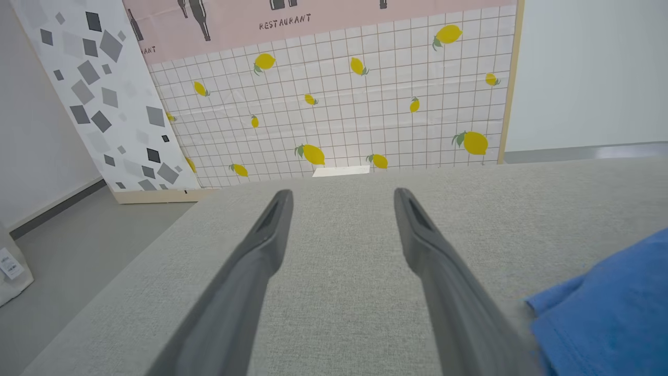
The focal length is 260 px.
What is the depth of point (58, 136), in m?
1.40
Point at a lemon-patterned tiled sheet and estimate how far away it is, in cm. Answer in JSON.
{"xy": [379, 95], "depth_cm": 86.1}
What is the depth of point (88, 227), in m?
1.22
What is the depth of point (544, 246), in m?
0.25
